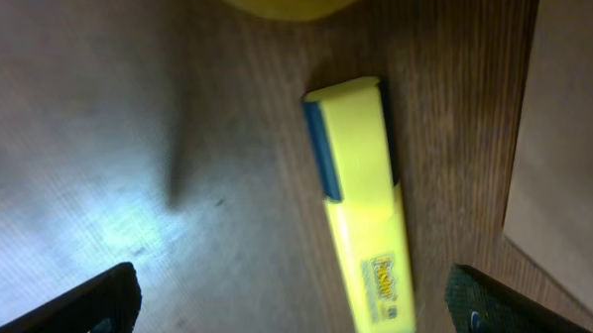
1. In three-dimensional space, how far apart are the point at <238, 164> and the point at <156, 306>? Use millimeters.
72 mm.
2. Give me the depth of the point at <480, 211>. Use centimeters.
12.7 cm.
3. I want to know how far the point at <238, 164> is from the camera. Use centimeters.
10.5 cm.
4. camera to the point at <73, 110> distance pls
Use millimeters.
90 mm.
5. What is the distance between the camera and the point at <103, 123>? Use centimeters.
9.3 cm.
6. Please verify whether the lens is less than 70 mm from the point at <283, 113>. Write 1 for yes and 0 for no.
0
